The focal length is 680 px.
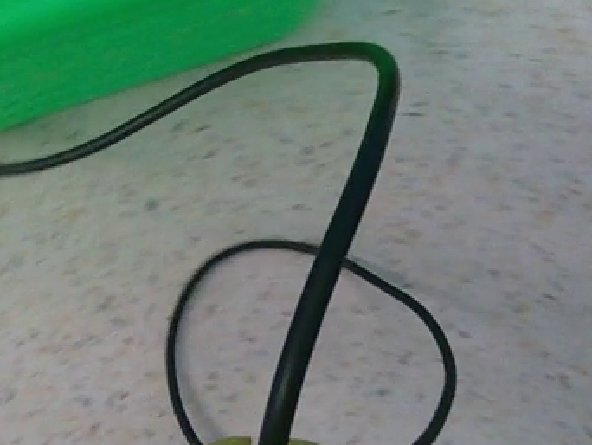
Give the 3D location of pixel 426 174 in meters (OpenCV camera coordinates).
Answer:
(0.047, -0.017, 0.246)

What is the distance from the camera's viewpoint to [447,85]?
26.0 cm

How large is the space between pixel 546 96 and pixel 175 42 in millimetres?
142

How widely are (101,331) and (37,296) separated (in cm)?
2.5

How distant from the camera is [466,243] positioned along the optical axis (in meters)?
0.238

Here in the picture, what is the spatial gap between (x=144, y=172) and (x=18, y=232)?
0.156 feet

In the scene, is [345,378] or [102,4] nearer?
[102,4]

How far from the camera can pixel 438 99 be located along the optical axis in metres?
0.257

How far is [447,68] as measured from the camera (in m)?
0.263

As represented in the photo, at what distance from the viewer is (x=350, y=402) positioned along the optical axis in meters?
0.216

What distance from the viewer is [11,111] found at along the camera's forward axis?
213mm

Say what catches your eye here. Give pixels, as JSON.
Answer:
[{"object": "black cable", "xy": [324, 279]}]

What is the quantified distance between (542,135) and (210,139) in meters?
0.123

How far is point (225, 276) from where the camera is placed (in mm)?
226

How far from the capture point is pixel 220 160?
0.790 ft

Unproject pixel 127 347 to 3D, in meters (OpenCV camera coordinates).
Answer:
(-0.054, 0.040, 0.215)

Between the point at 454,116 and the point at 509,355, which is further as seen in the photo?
the point at 454,116

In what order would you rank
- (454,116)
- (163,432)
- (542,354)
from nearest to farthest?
(163,432) < (542,354) < (454,116)
